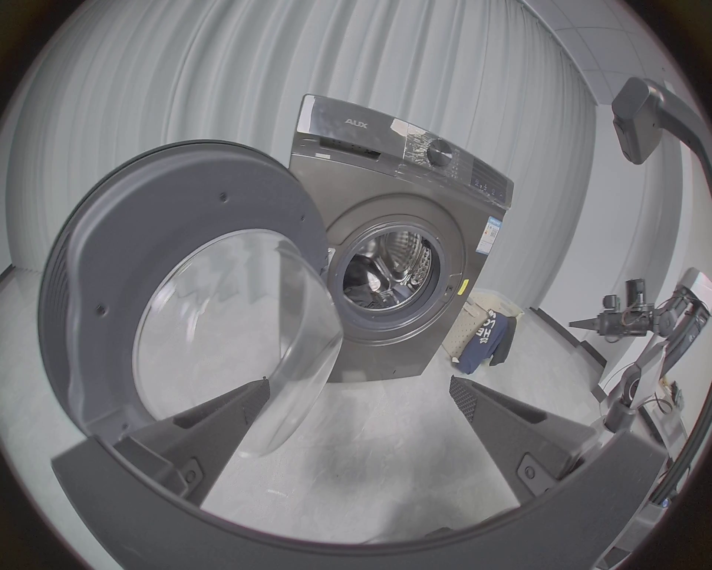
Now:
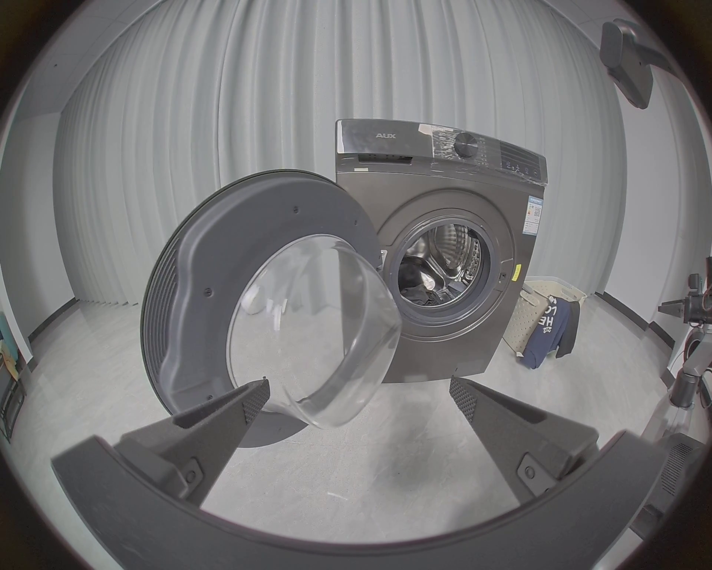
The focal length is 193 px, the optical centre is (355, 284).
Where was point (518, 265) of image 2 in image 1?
[466, 280]
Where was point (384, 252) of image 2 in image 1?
[332, 250]
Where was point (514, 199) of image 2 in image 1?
[474, 217]
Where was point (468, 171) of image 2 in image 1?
[435, 181]
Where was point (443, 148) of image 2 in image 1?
[415, 151]
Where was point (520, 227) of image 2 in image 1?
[474, 244]
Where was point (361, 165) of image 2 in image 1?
[322, 151]
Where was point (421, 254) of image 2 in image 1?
[369, 253]
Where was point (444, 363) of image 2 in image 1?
[382, 366]
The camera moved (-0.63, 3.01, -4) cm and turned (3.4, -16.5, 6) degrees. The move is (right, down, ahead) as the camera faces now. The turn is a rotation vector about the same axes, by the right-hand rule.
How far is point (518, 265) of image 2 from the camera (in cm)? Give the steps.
In image 1: (466, 280)
Lens distortion: too large to triangulate
Estimated depth ≈ 47.5 cm
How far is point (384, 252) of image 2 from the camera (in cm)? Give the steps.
In image 1: (332, 250)
Lens distortion: small
Corrected for the turn = (332, 250) rotated by (-3.4, 16.5, -6) degrees = (385, 261)
Parallax in y = 261 - 252 = 9 px, too small to triangulate
Estimated depth ≈ 48.0 cm
